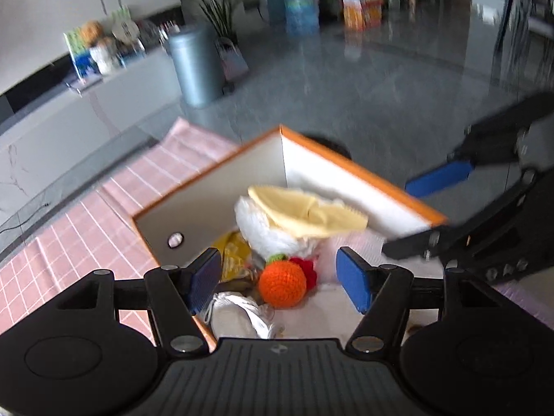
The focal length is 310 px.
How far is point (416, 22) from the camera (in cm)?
247.9
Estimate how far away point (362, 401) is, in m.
0.045
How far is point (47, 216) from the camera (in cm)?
105.0
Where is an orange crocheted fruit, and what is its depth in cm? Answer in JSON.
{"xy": [282, 282], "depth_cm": 24.0}
